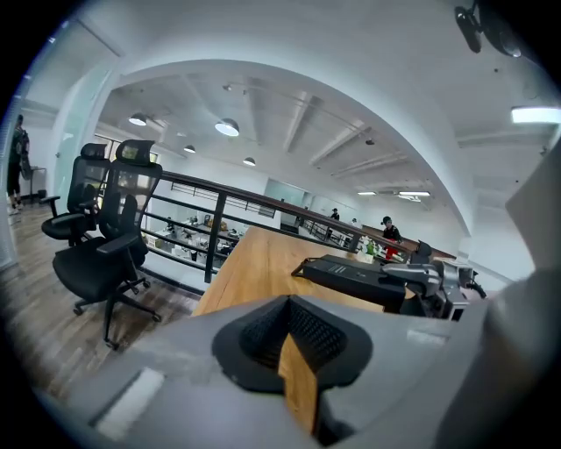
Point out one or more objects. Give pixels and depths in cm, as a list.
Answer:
- telephone [351, 274]: 22.2 cm

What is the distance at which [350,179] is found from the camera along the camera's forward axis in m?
5.447

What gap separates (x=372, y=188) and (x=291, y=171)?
11.544 ft

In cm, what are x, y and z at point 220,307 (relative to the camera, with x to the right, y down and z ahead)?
(-12.8, 16.1, 23.4)

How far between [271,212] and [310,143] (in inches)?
131.43

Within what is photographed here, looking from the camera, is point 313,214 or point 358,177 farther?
point 358,177

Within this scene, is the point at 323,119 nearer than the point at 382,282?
No

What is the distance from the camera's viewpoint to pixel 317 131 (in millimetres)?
3468

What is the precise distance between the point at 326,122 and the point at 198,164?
4.858 meters

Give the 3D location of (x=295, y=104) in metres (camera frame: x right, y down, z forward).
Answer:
(0.308, -2.970, 2.496)

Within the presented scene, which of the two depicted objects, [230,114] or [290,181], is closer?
[230,114]

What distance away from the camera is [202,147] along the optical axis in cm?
440.7

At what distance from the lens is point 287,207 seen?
1.033 metres

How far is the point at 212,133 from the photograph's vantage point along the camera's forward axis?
13.430 ft

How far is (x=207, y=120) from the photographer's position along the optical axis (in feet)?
10.825

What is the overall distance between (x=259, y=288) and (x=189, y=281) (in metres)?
1.185

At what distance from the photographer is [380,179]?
4182 millimetres

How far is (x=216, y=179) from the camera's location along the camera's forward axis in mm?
4873
